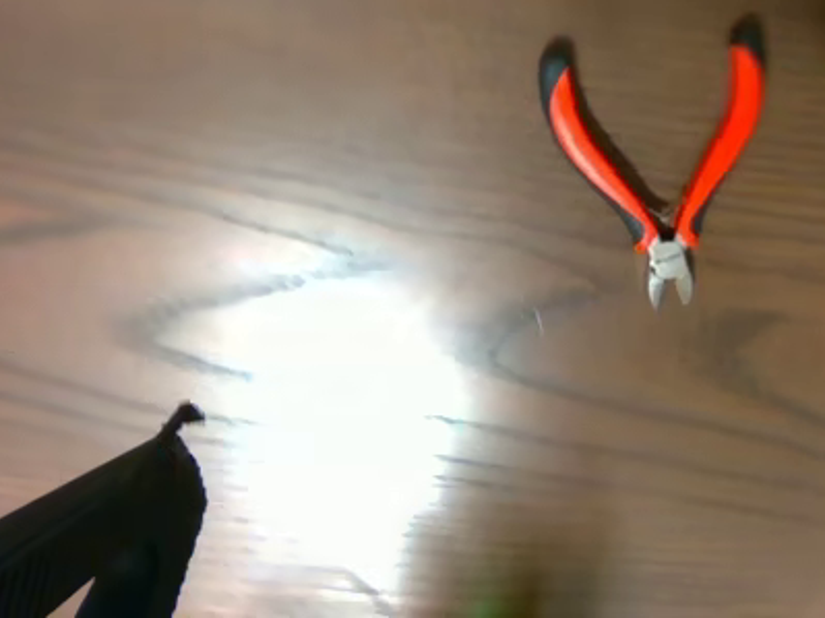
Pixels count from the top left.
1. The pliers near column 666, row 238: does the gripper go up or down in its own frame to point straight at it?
Down.
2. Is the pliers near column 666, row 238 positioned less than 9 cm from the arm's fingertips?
Nope.
